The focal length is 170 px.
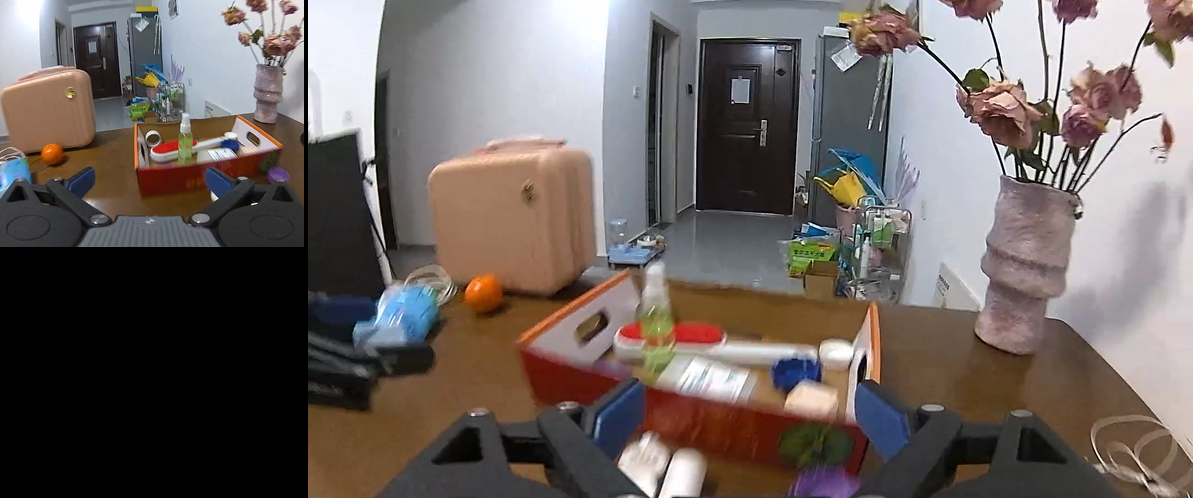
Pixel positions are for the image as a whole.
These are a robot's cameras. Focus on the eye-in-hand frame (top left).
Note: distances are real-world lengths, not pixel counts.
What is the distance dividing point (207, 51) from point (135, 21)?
1.804 meters

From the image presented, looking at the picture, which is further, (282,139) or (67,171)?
(282,139)

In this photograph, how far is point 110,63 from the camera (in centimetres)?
443.1

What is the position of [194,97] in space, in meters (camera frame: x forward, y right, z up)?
(1.878, 0.474, 0.290)

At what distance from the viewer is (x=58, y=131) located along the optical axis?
0.464 meters

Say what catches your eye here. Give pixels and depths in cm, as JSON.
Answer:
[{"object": "orange box", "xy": [175, 179], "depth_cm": 30.1}]

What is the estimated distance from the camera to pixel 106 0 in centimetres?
350.0

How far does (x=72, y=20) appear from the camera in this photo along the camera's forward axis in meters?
3.724

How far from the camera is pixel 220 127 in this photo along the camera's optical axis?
52.1cm

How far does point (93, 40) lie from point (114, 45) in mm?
592

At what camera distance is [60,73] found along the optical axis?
1.401ft

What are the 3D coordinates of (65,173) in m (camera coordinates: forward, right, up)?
(0.393, -0.222, -0.127)

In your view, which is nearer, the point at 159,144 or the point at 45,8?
the point at 159,144

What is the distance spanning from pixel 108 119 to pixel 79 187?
3.087 metres

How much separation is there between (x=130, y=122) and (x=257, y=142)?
254.1cm

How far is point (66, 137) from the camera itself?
1.561ft

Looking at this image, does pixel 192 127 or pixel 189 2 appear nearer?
pixel 192 127

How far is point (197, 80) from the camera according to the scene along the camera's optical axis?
175.6 centimetres
